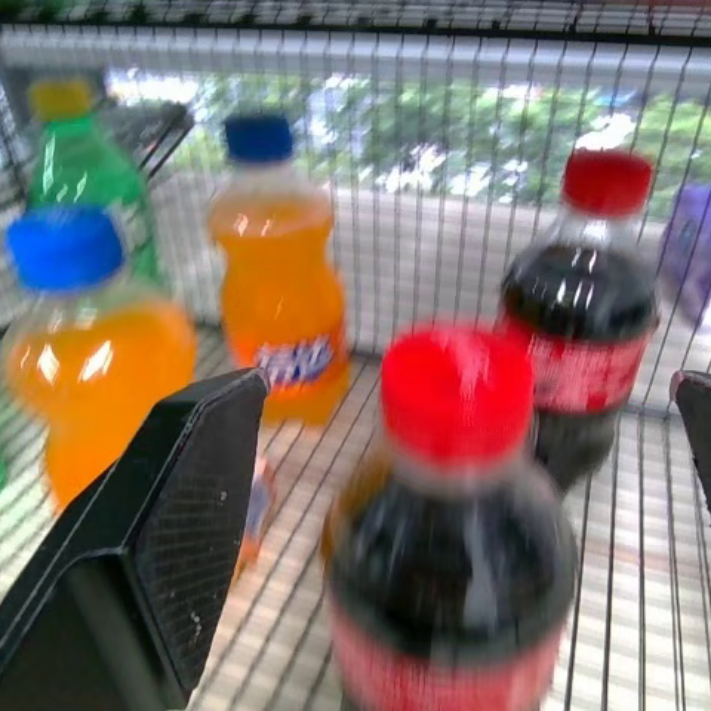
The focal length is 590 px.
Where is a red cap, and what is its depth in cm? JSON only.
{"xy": [608, 184], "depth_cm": 22.8}
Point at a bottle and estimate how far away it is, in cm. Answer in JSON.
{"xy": [449, 547], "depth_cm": 12.1}
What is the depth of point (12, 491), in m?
0.30
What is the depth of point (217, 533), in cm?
7.7
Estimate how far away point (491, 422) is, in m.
0.12
